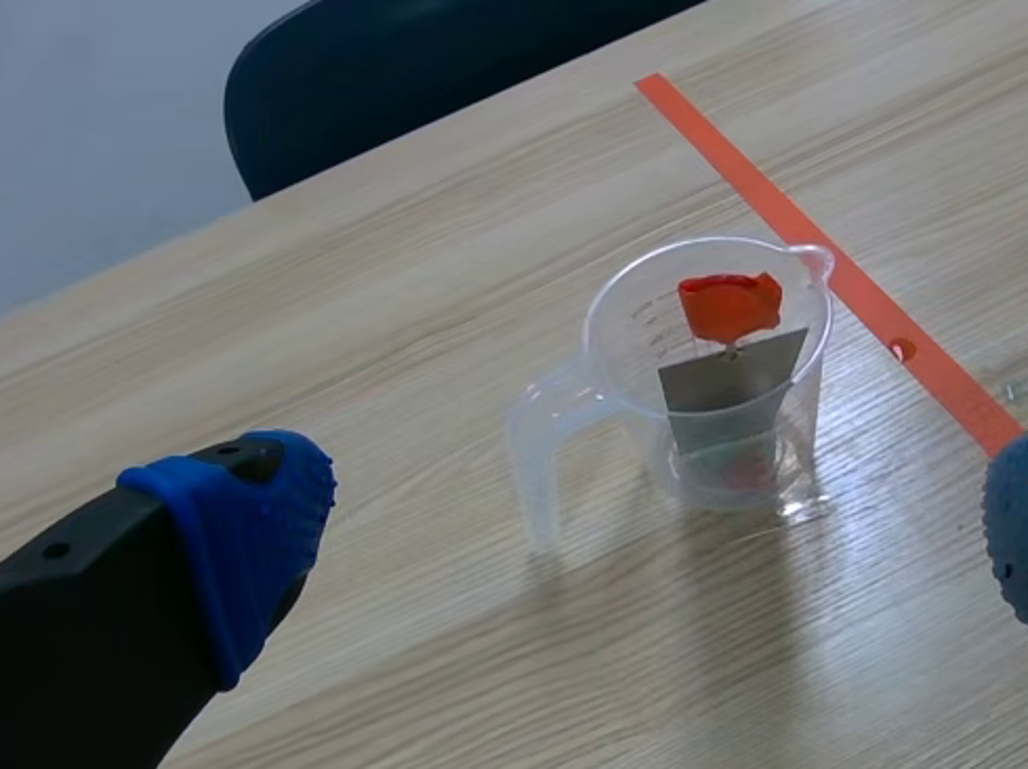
- If a robot cleared objects in order of distance from the camera, farthest first, would the cup be cleared before the orange-red tag at [728, 307]?
= yes
- Suppose two copies of the cup slid sideways at the same speed in opposite directions. Which way, left or right, is the one that exits the photo last going?
= left
- If you counted objects on each side of the photo's vertical midline, which side's count, left or right, would leave out the orange-red tag at [728, 307]?
= left
- Compared with the left side of the image, does the right side show more or less of the cup?
= more
- In a NumPy image array indexed as img[row, col] with row 0 at the top, is the row index of the cup larger than that of the orange-red tag at [728, 307]?
= yes
